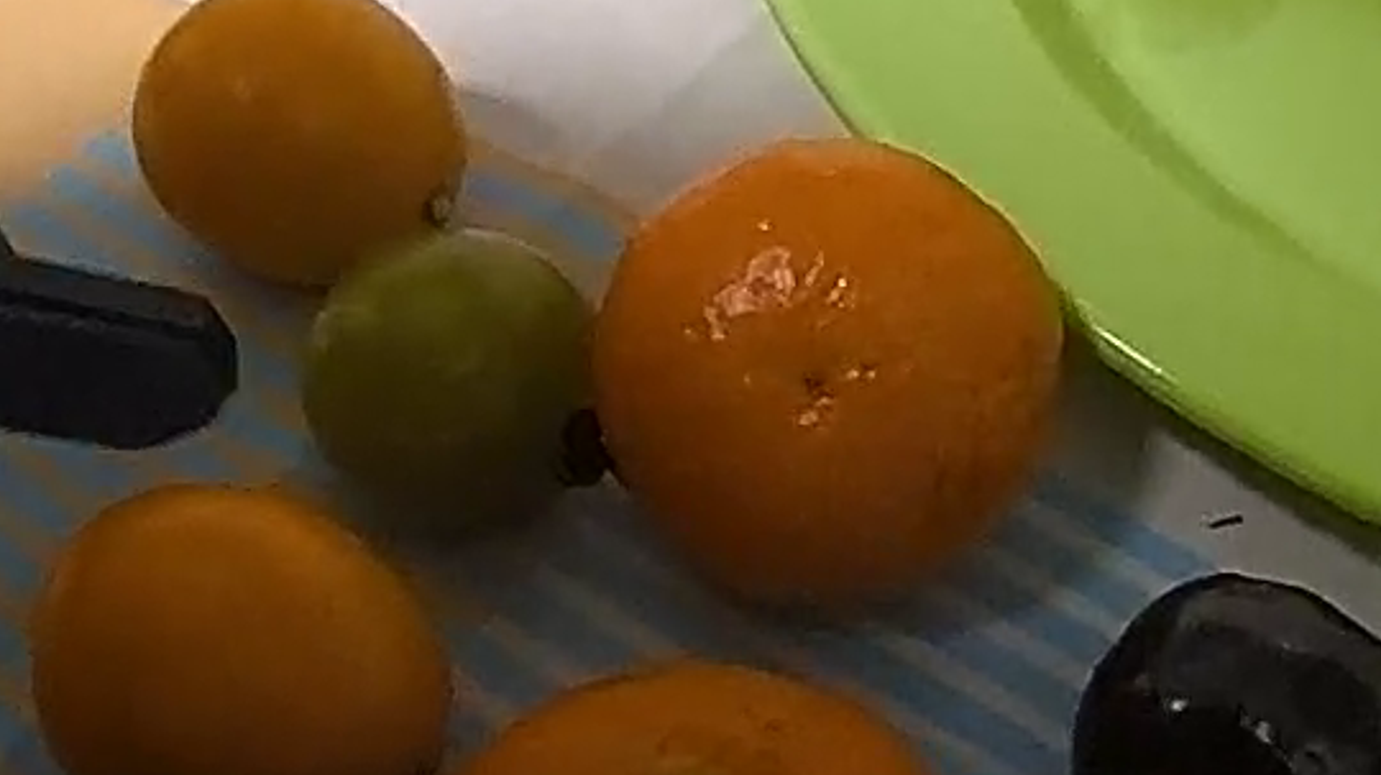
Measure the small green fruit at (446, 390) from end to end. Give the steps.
Real span ≈ 2.8 cm
Edges: (446, 231), (446, 533)
Span in pixels = 533 - 231 = 302 px
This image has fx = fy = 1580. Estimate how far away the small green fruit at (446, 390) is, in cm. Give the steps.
Depth = focal length × real span / span in pixels = 1580 × 2.8 / 302 = 14.6 cm
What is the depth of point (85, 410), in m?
0.133
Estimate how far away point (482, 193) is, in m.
0.178
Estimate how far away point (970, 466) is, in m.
0.127
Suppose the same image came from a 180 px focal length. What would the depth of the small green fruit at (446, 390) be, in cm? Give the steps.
Depth = focal length × real span / span in pixels = 180 × 2.8 / 302 = 1.7 cm
